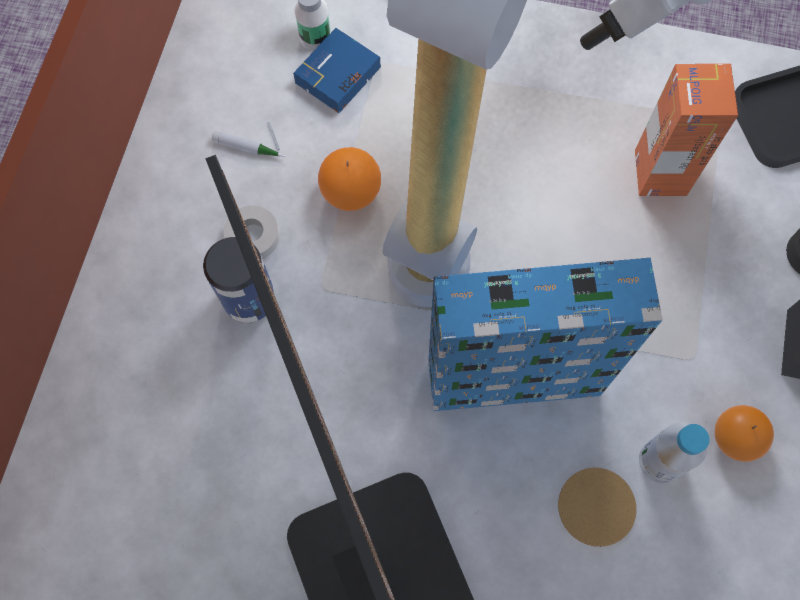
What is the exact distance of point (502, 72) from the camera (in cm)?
127.0

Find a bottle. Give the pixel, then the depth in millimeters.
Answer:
[674, 452], 985 millimeters

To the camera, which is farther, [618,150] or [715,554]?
[618,150]

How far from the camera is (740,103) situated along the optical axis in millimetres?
1229

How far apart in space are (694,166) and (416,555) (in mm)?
564

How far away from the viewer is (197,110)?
49.47 inches

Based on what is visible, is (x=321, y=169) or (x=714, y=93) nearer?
(x=714, y=93)

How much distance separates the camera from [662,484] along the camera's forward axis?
1087mm

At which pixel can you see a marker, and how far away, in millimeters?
[243, 144], 1222 millimeters

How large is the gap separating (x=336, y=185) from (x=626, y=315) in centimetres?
43.9

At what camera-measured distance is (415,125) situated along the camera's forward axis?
33.50 inches

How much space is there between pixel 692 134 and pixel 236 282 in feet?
1.763

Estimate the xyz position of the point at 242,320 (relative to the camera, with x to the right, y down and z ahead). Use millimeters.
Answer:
(-192, 25, 1146)

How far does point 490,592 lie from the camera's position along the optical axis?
1050 mm

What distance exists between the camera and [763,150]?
1.206 metres

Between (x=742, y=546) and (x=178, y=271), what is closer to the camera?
(x=742, y=546)

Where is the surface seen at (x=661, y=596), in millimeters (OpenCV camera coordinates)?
(292, 331, 1046)

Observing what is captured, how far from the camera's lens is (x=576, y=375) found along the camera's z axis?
3.320 feet

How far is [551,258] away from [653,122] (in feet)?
0.671
